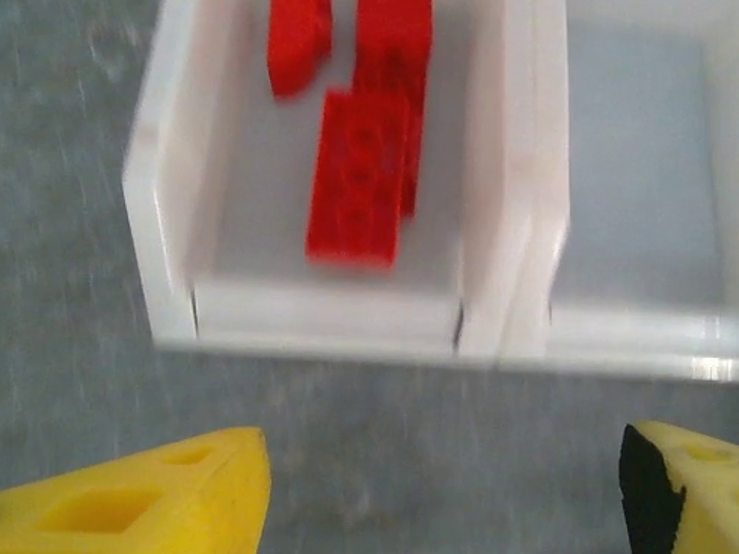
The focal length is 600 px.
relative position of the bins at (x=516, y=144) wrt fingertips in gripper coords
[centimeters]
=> right 2.4 cm, up 1.7 cm and forward 11.0 cm
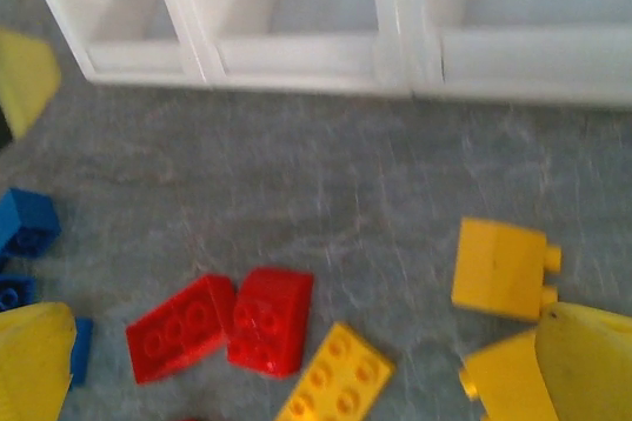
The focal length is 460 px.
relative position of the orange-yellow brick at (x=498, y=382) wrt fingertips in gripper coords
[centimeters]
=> right 6.5 cm, down 6.6 cm and forward 3.7 cm
